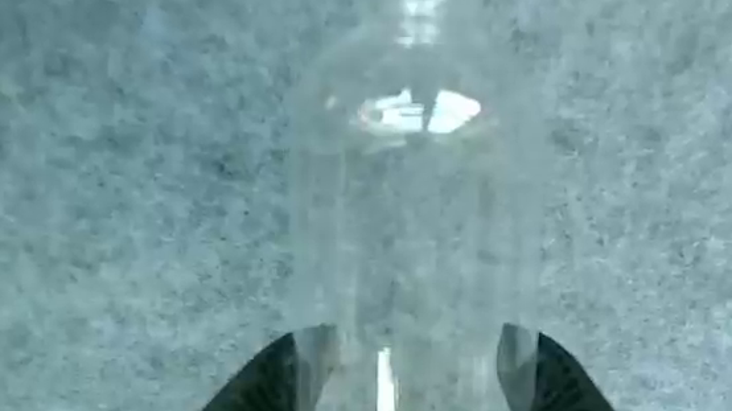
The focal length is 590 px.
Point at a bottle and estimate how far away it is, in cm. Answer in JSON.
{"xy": [415, 165], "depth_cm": 13.1}
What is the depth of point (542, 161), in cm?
14.3
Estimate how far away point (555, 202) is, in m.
0.146
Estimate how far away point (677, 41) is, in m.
0.137
